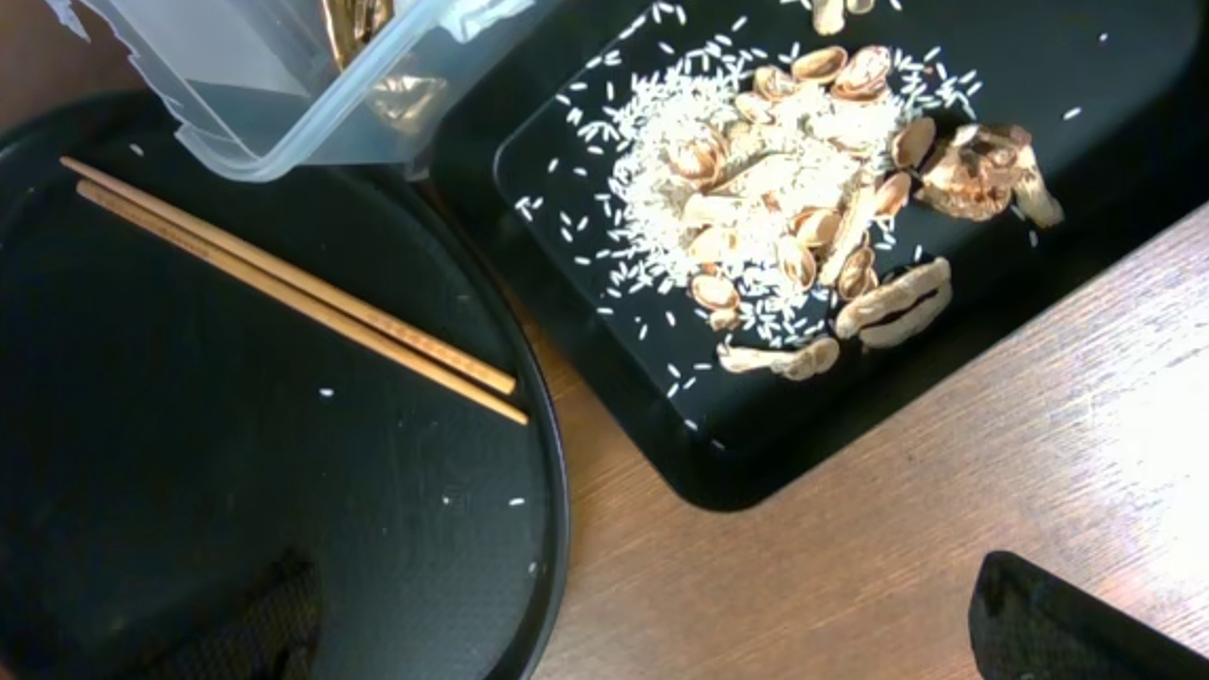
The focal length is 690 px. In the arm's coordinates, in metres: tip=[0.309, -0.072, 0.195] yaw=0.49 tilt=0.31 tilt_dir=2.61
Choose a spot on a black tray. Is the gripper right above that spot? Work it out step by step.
Black tray: at (1159, 81)
Where the gripper would land: (722, 338)
Offset right in the image ≈ 0.155 m
Offset up in the image ≈ 0.100 m
Image right, in the arm's axes = (cos(yaw), sin(yaw)) = (cos(0.49), sin(0.49)) = (0.882, 0.471)
Image up, in the arm's axes = (-sin(yaw), cos(yaw)) = (-0.471, 0.882)
Move = offset right × image right + offset up × image up = 0.155 × (0.882, 0.471) + 0.100 × (-0.471, 0.882) = (0.090, 0.161) m
Goal = tip + move = (0.309, -0.072) + (0.090, 0.161) = (0.399, 0.089) m
Length of the move = √(0.090² + 0.161²) = 0.184 m
Lined up (within 0.02 m)? 0.184 ≥ 0.02, so no
